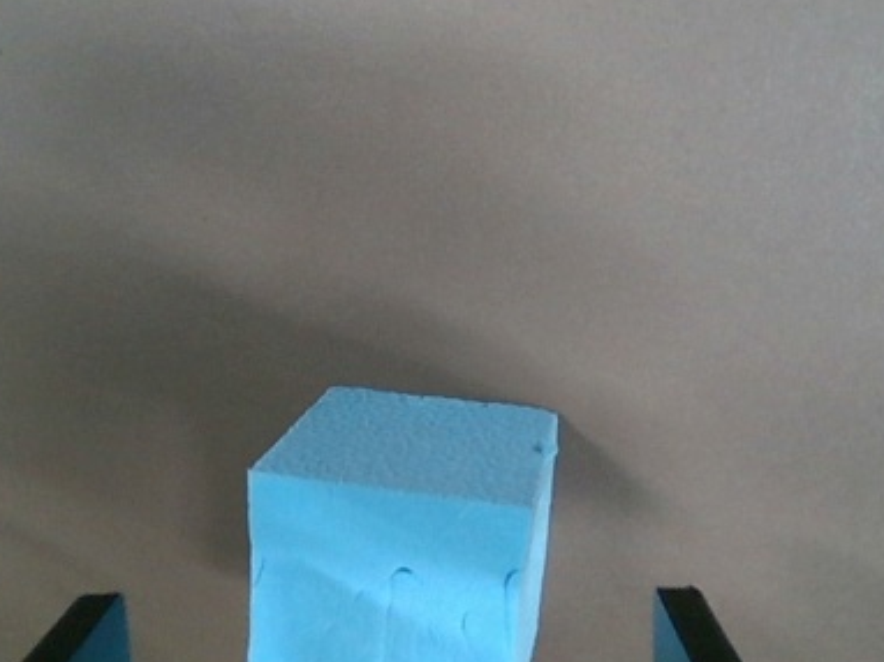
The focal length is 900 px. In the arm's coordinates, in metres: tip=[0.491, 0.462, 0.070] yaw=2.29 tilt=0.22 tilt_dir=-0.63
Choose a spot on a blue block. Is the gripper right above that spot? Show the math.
Blue block: at (396, 505)
Going straight down, the gripper lands at: (393, 614)
Gap right in the picture ≈ 0.000 m
Gap up in the picture ≈ 0.020 m
Picture right, in the arm's axes = (cos(yaw), sin(yaw)) = (cos(2.29), sin(2.29)) = (-0.659, 0.752)
Picture up, in the arm's axes = (-sin(yaw), cos(yaw)) = (-0.752, -0.659)
Move = gap right · picture right + gap up · picture up = 0.000 · (-0.659, 0.752) + 0.020 · (-0.752, -0.659) = (-0.015, -0.013) m
Target = tip + move = (0.491, 0.462) + (-0.015, -0.013) = (0.476, 0.449) m
Distance to move = √((-0.015)² + (-0.013)²) = 0.01985 m
Lined up (within 0.02 m)? 0.01985 < 0.02, so yes
